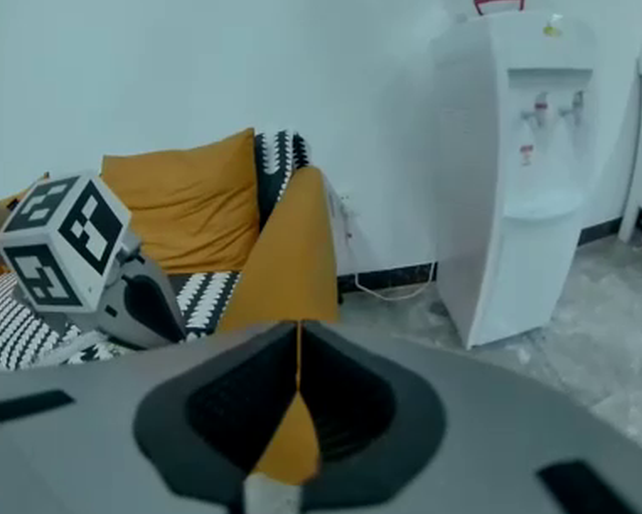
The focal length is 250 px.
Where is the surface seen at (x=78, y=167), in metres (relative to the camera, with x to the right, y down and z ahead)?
(-1.016, -0.310, 0.754)

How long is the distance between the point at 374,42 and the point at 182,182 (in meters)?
0.629

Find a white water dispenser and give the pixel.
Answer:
(529, 169)

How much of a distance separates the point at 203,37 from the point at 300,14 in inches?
11.71

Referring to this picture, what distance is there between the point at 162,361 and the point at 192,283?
1.831ft

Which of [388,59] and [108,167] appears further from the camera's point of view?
[108,167]

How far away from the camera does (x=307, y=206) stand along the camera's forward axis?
481mm

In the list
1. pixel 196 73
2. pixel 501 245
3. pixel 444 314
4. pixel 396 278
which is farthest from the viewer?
pixel 396 278

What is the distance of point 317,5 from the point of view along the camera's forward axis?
45.6cm

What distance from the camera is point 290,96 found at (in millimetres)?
607

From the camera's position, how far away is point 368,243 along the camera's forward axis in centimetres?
87.4

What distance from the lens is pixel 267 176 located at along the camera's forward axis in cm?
64.7

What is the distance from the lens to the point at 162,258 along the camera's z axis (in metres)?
0.596

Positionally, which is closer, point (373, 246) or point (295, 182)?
point (295, 182)

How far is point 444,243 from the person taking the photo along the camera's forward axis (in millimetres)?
784

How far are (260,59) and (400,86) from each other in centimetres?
40.3

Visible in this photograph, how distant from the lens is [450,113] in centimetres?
51.4

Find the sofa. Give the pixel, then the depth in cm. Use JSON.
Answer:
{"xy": [282, 238], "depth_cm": 36.9}

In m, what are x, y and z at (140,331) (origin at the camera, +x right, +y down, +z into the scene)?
(-0.162, 0.076, 0.208)
